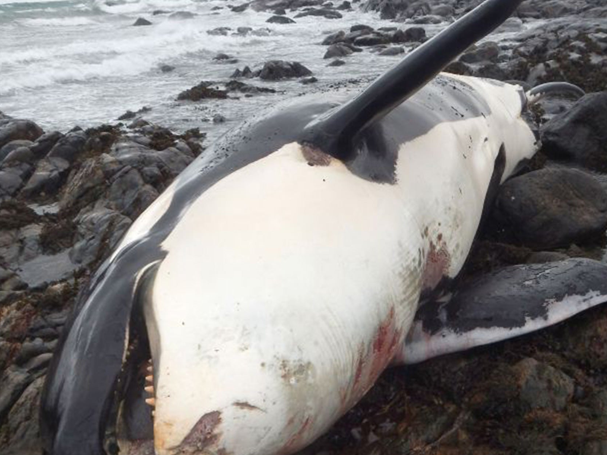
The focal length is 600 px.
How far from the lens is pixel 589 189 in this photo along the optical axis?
15.5ft

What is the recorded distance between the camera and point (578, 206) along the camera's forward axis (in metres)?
4.62

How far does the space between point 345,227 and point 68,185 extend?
17.3 ft

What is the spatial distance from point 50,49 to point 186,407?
25.4 meters

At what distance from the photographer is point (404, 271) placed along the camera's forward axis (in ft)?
9.79

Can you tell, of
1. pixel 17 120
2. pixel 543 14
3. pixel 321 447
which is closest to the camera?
pixel 321 447

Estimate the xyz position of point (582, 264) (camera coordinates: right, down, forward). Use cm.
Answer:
(170, 23, 364)

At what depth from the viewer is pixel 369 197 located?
3050mm

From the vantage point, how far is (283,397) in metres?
2.23

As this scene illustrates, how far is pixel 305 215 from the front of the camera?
107 inches

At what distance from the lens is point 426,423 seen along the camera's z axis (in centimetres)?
302

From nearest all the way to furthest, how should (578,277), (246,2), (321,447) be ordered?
(321,447) → (578,277) → (246,2)

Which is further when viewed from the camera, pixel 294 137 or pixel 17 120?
pixel 17 120

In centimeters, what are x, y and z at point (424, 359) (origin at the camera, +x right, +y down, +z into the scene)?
(66, 72, 327)

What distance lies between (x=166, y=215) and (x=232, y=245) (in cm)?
51

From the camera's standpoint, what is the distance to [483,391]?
120 inches

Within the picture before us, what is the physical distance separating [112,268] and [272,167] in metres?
0.96

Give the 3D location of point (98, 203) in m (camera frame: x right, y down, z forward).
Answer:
(-2.13, -0.25, 6.36)

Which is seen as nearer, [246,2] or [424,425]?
[424,425]

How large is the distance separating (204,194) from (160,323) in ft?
2.69

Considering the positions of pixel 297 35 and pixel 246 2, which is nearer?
pixel 297 35

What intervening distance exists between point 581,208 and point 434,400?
2.33 m

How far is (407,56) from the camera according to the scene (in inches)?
139
